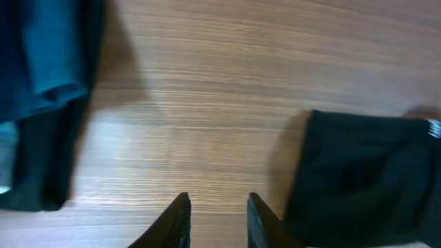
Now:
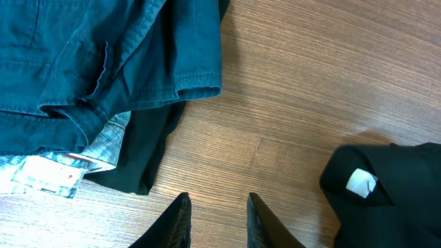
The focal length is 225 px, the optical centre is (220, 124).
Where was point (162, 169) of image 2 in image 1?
[75, 180]
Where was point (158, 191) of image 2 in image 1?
[75, 204]
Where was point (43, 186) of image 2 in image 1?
out of view
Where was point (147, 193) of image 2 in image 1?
[58, 209]
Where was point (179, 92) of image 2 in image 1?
[47, 97]
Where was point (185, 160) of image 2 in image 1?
[97, 166]
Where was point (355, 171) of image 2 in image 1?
moved
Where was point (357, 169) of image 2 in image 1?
moved
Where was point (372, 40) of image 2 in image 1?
[267, 11]
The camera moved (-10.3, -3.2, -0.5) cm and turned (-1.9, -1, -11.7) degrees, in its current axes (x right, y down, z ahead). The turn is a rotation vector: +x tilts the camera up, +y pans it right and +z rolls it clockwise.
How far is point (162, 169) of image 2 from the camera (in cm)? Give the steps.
In image 1: (75, 180)
Lens distortion: small
Without the rotation = (75, 180) rotated by (1.9, 1, 11.7) degrees = (74, 142)
Parallax in x = 74 − 162 = -88 px
Pixels from centre = 74 − 220 = -146 px
Depth = (focal length × move right − pixels from centre × move ahead) ÷ parallax = (225 × (-10.3) − (-146) × (-0.5)) ÷ (-88) = (-2317.5 − 73) ÷ (-88) = -2390.5 ÷ (-88) = 27.2 cm
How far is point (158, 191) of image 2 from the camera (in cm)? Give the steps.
In image 1: (75, 204)
Lens distortion: small
Without the rotation = (75, 204) rotated by (1.9, 1, 11.7) degrees = (70, 165)
Parallax in x = 70 − 158 = -88 px
Pixels from centre = 70 − 220 = -150 px
Depth = (focal length × move right − pixels from centre × move ahead) ÷ parallax = (225 × (-10.3) − (-150) × (-0.5)) ÷ (-88) = (-2317.5 − 75) ÷ (-88) = -2392.5 ÷ (-88) = 27.2 cm
